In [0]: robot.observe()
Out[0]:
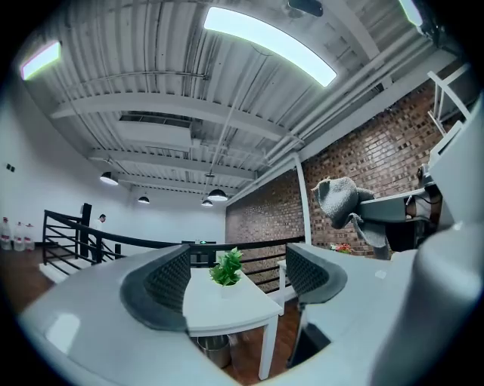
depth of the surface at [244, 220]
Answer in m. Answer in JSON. {"value_m": 4.45}
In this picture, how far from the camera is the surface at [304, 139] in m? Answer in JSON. {"value_m": 1.94}
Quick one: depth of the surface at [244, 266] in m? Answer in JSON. {"value_m": 3.77}
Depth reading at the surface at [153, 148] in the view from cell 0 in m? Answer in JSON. {"value_m": 2.54}
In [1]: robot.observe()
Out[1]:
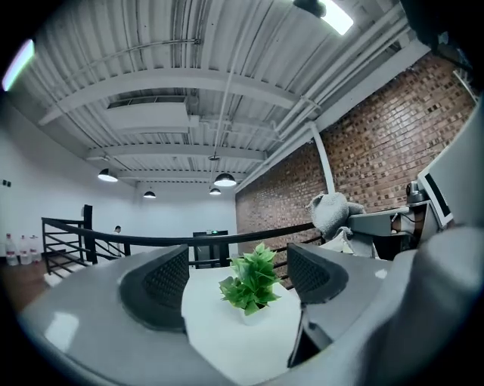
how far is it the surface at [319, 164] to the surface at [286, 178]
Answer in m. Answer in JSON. {"value_m": 0.89}
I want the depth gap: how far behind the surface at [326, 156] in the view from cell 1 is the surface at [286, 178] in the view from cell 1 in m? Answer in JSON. {"value_m": 1.10}
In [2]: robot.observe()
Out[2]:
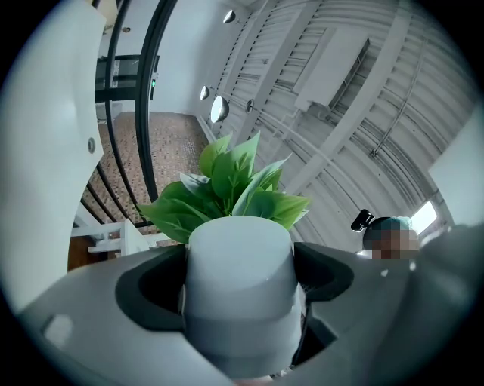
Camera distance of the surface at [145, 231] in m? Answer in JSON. {"value_m": 1.27}
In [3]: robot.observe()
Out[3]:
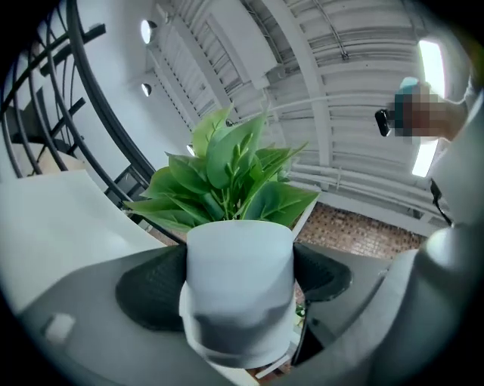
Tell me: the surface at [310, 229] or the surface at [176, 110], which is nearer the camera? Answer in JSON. {"value": "surface at [310, 229]"}
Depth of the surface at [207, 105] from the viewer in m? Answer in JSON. {"value_m": 2.95}
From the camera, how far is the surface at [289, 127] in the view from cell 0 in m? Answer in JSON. {"value_m": 2.03}
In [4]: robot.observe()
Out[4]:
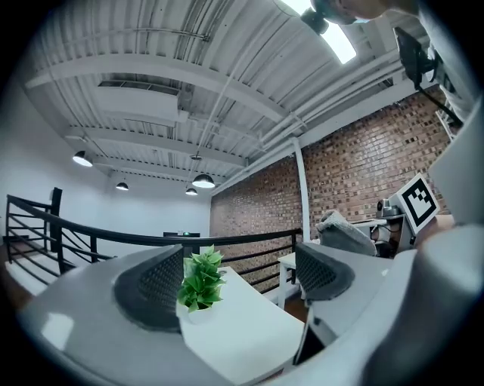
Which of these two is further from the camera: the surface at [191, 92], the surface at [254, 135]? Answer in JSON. {"value": "surface at [254, 135]"}
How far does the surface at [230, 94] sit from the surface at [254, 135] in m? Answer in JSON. {"value_m": 1.12}
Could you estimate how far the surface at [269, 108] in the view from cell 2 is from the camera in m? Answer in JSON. {"value_m": 2.21}
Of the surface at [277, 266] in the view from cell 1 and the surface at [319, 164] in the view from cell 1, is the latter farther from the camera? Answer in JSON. {"value": true}
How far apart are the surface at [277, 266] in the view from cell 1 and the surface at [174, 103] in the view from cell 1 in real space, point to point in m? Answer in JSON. {"value_m": 2.49}
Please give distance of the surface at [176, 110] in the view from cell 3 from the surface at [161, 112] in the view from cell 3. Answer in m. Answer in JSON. {"value_m": 0.75}
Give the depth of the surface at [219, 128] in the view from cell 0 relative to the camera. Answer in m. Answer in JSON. {"value_m": 2.11}
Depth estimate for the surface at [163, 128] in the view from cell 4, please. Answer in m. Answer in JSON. {"value_m": 2.15}
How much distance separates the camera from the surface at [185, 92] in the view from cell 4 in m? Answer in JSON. {"value_m": 1.35}
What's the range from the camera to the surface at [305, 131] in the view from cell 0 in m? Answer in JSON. {"value_m": 1.63}
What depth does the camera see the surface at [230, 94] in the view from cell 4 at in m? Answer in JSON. {"value_m": 1.26}
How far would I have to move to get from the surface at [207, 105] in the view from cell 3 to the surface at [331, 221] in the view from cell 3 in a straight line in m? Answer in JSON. {"value_m": 4.19}
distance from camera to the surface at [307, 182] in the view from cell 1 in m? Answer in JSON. {"value_m": 1.96}
